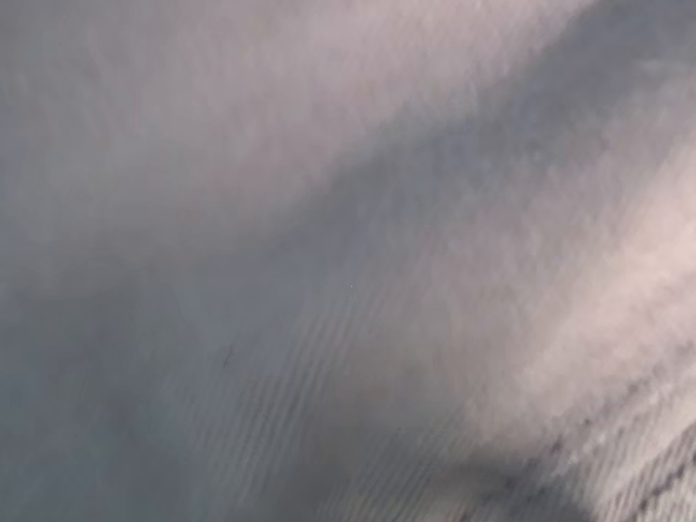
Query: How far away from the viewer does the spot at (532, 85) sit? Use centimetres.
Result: 8.2
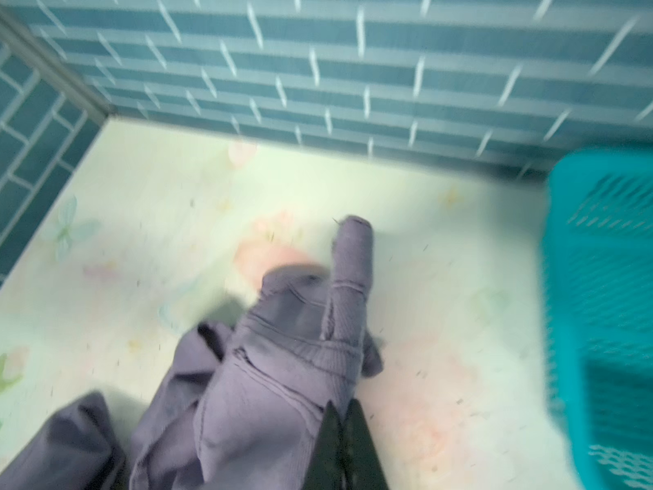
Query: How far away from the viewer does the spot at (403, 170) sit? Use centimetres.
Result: 40.1
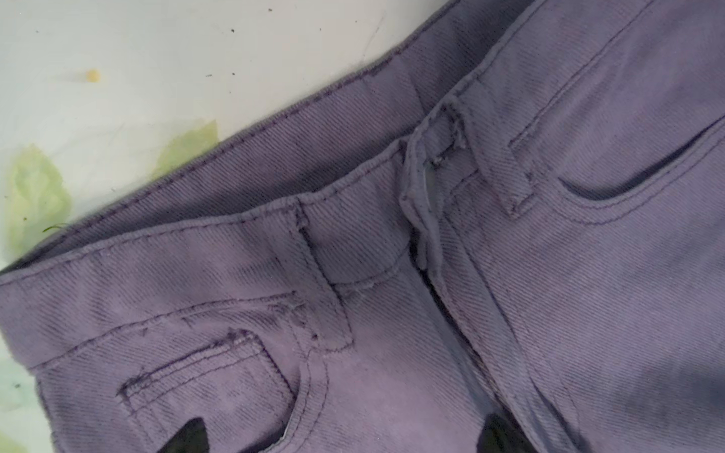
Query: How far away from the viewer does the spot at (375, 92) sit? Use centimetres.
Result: 13.7
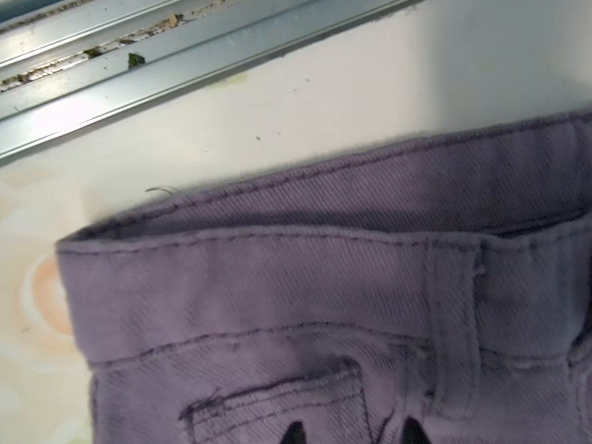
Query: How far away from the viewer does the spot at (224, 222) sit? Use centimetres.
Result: 10.9
